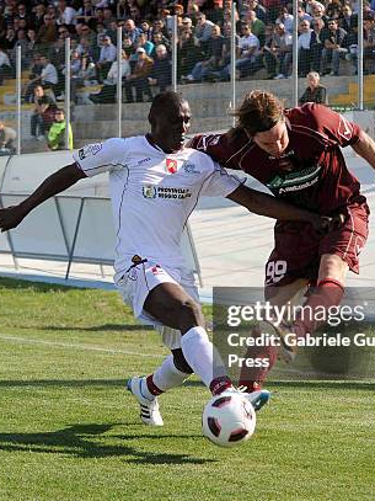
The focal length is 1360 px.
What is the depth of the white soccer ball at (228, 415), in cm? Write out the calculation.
Opposite edges: (228, 391), (228, 446)
True size ≈ 27.2 cm
Apparent size = 446 - 391 = 55 px
Depth = focal length * true size / apparent size = 1360 * 27.2 / 55 = 672.6 cm
